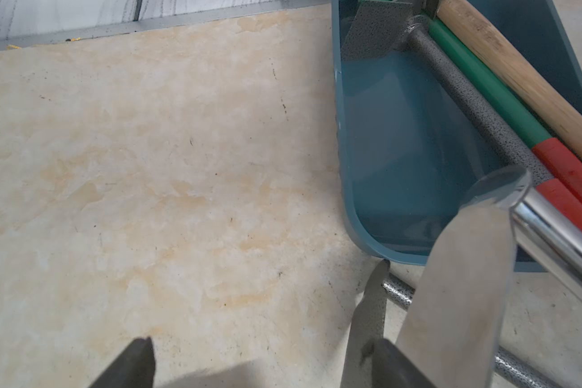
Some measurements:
The teal storage box @ (415,154) on the left side of the tool? (Y/N) N.
Relative to the TCP, is the red grip @ (570,171) off to the right? (Y/N) Y.
Is the speckled grey shaft @ (475,106) located on the left relative to the gripper in this image? (Y/N) N.
